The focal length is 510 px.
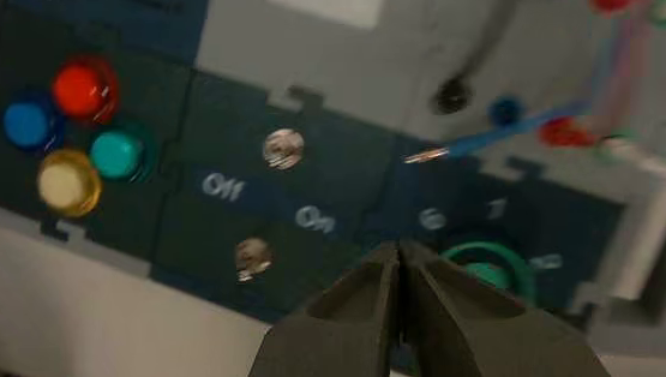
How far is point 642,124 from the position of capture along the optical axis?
201mm

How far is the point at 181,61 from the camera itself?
23.6cm

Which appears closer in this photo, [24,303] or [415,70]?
[415,70]

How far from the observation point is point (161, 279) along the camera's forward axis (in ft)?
0.856

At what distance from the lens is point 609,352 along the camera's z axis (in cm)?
22.5

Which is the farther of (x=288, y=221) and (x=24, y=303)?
(x=24, y=303)

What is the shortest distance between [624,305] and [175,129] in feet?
0.739

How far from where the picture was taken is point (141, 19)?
23.5 cm

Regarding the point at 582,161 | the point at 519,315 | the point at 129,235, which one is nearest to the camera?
the point at 519,315

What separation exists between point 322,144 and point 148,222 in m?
0.096

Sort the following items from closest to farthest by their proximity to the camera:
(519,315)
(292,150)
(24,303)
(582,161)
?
(519,315), (582,161), (292,150), (24,303)

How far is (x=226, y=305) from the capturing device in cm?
25.6

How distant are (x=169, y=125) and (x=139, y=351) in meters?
0.203

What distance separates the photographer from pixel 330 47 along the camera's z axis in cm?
22.1

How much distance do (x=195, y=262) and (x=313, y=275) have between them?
60mm

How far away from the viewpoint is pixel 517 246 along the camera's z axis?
220mm

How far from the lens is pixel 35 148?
25.5cm

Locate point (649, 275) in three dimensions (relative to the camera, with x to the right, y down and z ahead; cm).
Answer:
(14.7, 4.1, 22.8)

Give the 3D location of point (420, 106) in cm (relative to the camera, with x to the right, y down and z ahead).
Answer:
(3.8, -3.6, 21.8)

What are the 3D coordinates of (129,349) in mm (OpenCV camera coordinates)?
(-144, 115, 373)

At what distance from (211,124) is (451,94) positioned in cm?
11.0
